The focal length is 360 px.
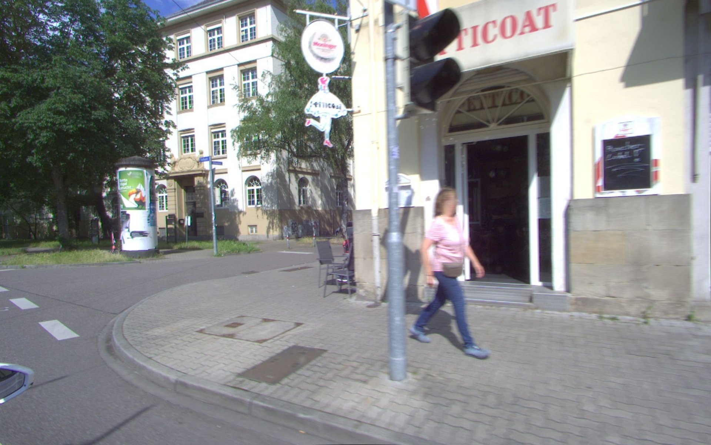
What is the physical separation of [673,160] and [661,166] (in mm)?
142

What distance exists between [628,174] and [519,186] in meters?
11.0

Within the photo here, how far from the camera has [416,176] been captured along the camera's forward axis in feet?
19.5

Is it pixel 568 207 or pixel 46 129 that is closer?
pixel 568 207

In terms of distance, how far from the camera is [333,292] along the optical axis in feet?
24.1

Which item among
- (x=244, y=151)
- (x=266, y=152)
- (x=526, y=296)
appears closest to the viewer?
(x=526, y=296)

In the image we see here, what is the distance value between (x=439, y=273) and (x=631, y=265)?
2.70 m

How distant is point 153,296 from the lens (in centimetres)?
790

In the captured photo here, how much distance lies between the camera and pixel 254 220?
2852 cm

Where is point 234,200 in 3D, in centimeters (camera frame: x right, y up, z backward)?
(-976, 220, -2928)

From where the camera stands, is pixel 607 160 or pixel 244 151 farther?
pixel 244 151

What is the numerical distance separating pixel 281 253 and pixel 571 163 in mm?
15149

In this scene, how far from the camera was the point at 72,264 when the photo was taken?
13.8m

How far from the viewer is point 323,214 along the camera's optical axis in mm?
32490

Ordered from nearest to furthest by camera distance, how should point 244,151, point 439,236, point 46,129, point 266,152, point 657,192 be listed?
point 439,236
point 657,192
point 46,129
point 244,151
point 266,152

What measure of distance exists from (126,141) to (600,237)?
70.4 feet

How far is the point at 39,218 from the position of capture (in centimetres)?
5140

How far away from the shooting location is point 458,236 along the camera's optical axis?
3844 mm

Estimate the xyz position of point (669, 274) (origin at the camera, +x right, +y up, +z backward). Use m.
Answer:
(3.77, -0.52, -4.37)

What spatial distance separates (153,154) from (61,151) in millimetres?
4330

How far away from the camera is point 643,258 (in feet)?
14.7

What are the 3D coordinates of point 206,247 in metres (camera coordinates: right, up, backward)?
(-8.85, -1.05, -21.46)

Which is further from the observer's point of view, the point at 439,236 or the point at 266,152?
the point at 266,152
